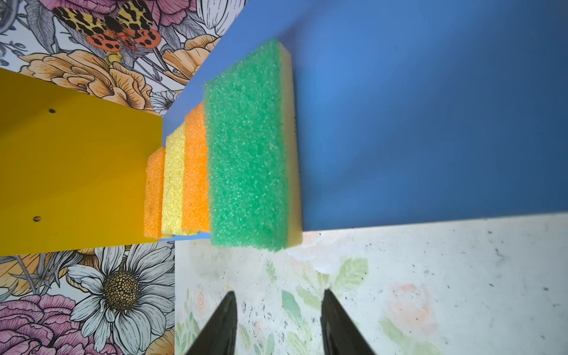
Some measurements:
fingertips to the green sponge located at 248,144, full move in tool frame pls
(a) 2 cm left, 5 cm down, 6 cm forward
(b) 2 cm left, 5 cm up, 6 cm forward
b
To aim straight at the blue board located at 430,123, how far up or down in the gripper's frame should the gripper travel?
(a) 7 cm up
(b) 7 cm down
a
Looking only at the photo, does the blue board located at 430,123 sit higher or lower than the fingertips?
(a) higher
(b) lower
a
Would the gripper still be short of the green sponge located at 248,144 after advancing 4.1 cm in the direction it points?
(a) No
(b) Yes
b
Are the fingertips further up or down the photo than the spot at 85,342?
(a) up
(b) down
a
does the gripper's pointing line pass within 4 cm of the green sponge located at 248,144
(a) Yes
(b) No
b
